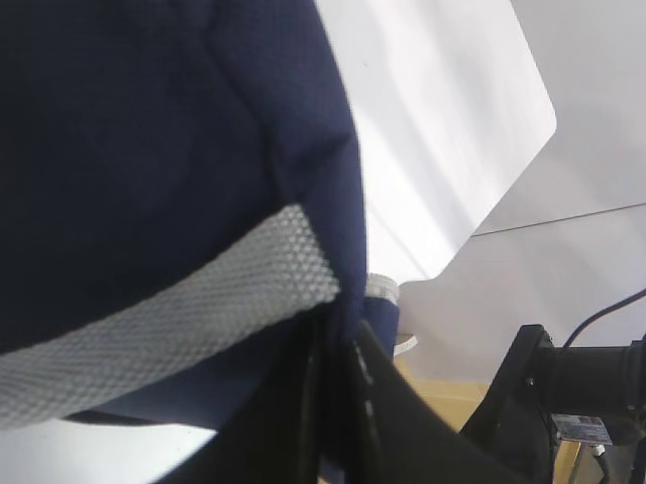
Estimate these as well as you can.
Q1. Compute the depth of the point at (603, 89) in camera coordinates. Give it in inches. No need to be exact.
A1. roughly 31 inches

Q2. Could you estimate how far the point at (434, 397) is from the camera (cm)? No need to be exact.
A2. roughly 156 centimeters

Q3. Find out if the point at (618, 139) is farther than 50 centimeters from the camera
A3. yes

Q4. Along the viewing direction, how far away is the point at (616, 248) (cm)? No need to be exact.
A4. roughly 94 centimeters

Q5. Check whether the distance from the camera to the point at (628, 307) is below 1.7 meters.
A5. yes

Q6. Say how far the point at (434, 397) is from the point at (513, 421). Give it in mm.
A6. roughly 1109 millimeters

